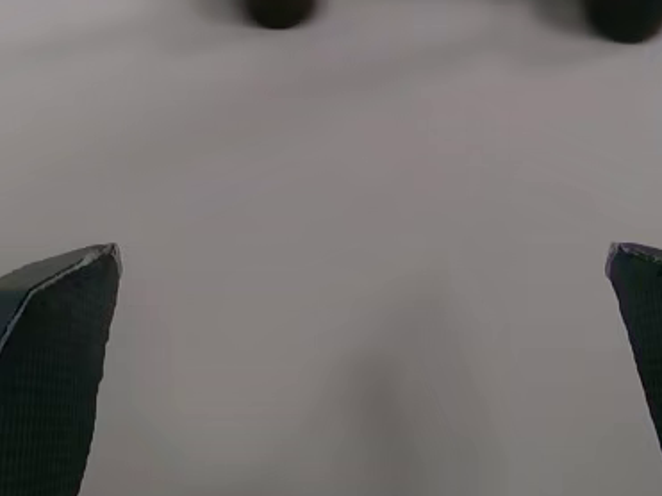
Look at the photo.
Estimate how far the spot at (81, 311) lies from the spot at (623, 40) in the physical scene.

6.4 in.

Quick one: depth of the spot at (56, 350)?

3.1 in.

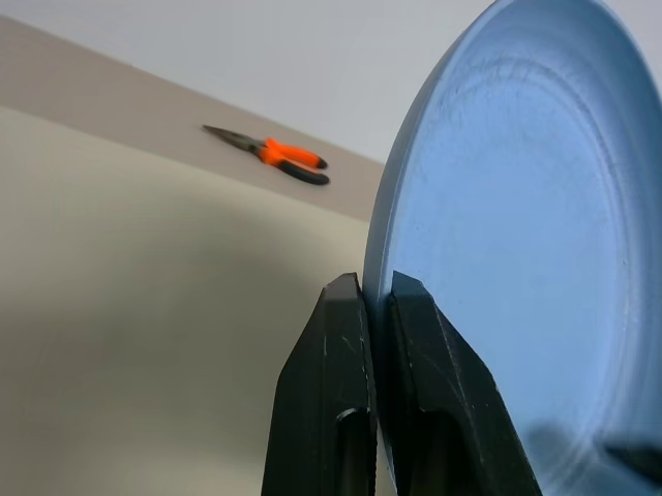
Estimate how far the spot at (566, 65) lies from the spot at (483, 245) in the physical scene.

3.4 in.

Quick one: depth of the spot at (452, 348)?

2.7 in.

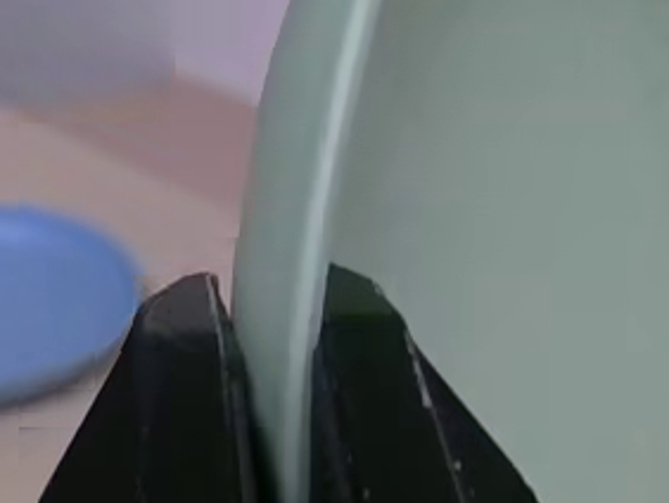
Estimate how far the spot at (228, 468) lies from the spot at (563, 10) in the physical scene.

4.5 in.

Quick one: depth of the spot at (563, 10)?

6.1 in.

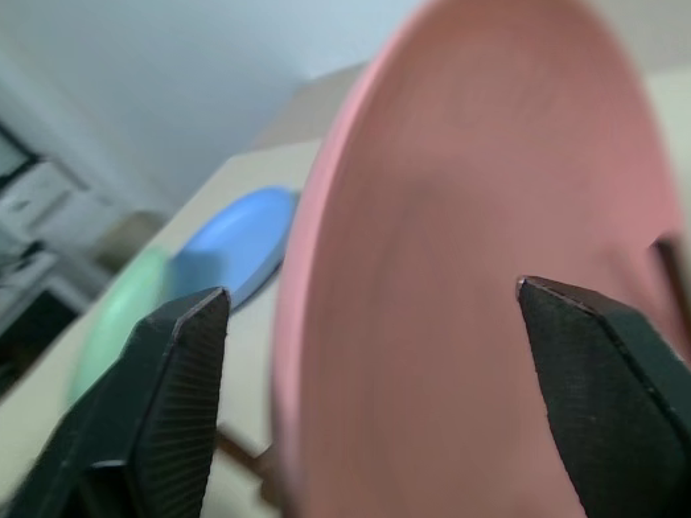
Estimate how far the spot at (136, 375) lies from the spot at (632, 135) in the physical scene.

7.2 in.

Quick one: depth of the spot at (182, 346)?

2.9 in.

